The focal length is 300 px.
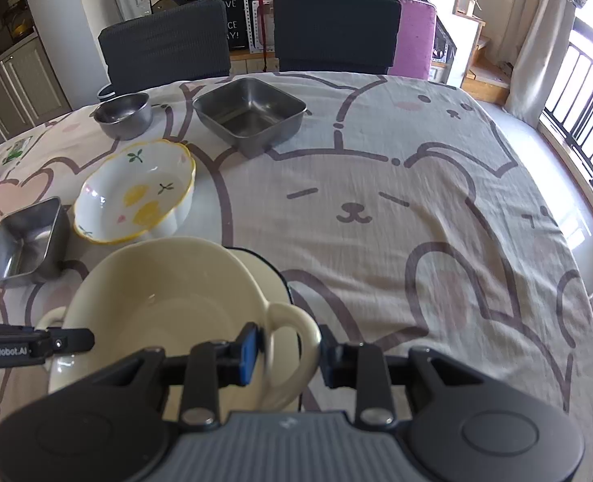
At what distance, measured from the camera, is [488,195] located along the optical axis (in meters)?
0.33

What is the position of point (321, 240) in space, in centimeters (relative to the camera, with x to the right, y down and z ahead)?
(2.4, 0.0, 29.1)

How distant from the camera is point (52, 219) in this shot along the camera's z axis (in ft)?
0.95

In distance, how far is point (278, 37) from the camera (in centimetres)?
79.3

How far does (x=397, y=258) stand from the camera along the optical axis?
27.9cm

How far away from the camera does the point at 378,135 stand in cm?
38.5

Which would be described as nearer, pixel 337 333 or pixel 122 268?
pixel 122 268

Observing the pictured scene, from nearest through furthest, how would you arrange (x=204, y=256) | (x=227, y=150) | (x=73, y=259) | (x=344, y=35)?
(x=204, y=256)
(x=73, y=259)
(x=227, y=150)
(x=344, y=35)

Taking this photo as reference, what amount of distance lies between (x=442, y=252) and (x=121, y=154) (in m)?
0.38

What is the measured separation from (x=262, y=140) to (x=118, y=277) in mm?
220

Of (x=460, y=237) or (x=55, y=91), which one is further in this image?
(x=55, y=91)

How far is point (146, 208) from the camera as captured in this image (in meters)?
0.30

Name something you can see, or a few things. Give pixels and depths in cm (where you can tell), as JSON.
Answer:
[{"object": "cream two-handled bowl", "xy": [174, 293], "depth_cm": 18.6}, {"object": "square steel dish", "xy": [24, 245]}, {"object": "round steel bowl", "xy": [124, 113]}]

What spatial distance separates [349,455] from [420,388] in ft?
0.12

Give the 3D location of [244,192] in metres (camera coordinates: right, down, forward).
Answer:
(-0.057, -0.054, 0.327)

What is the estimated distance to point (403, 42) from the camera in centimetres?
143.1

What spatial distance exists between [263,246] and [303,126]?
19.7cm

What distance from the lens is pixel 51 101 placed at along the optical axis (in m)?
1.61
